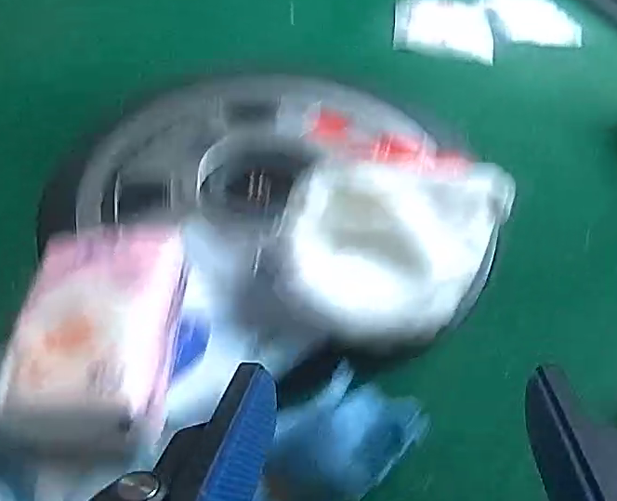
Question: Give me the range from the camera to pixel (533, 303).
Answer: Approx. 24.6 centimeters

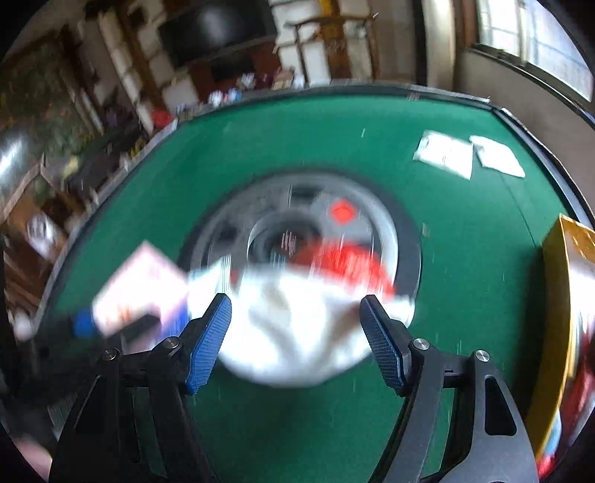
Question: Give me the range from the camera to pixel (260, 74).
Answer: Approx. 184.1 centimeters

